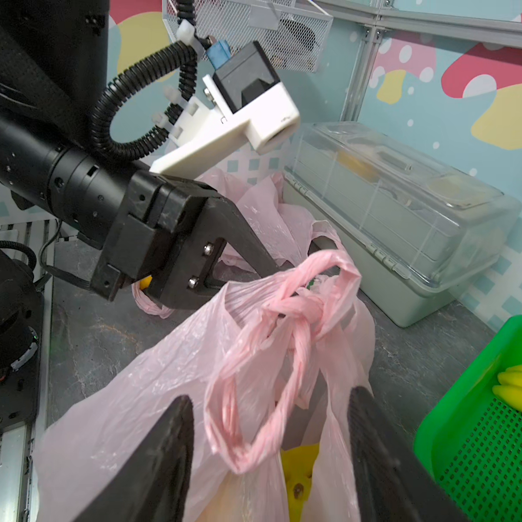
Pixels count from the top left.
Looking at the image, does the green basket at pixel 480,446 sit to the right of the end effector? yep
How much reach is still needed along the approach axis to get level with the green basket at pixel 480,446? about 178 millimeters
